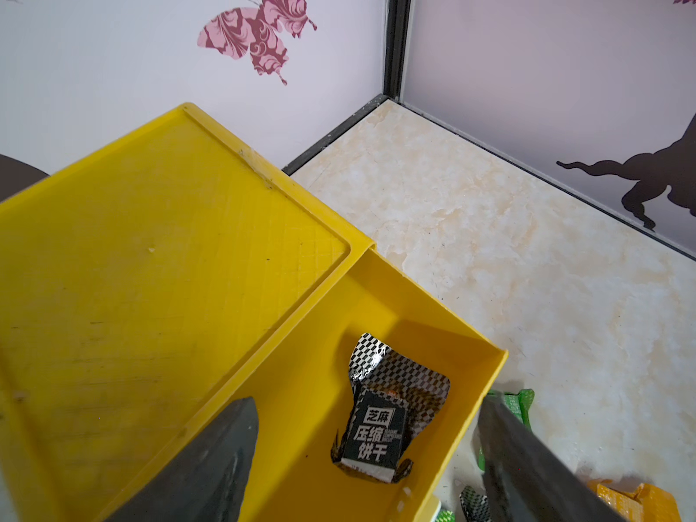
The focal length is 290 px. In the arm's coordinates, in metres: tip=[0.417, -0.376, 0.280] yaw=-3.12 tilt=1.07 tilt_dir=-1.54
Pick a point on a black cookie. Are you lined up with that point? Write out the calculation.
Black cookie: pixel (376, 434)
Where the gripper would land if lowered vertically: (362, 436)
Offset right in the picture ~ 0.009 m
Offset up in the picture ~ 0.001 m
Picture right, in the arm's axes = (cos(yaw), sin(yaw)) = (cos(-3.12), sin(-3.12)) = (-1.000, -0.022)
Picture up, in the arm's axes = (-sin(yaw), cos(yaw)) = (0.022, -1.000)
Move = offset right * picture right + offset up * picture up = 0.009 * (-1.000, -0.022) + 0.001 * (0.022, -1.000) = (-0.009, -0.001) m
Goal = tip + move = (0.417, -0.376) + (-0.009, -0.001) = (0.408, -0.377) m
Distance to move = sqrt((-0.009)**2 + (-0.001)**2) = 0.009 m
Lined up (within 0.02 m)? 0.009 < 0.02, so yes
